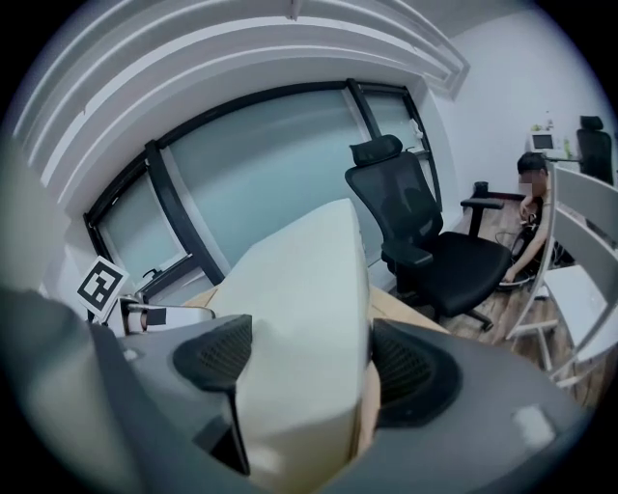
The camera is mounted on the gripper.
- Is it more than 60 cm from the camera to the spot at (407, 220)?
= yes
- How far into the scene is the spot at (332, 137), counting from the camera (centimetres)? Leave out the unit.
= 102.4
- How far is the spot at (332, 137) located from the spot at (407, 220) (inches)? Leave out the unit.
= 34.9
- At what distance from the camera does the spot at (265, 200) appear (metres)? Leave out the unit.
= 0.990
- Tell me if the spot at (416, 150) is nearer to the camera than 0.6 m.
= no
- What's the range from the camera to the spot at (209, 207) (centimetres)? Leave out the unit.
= 87.7
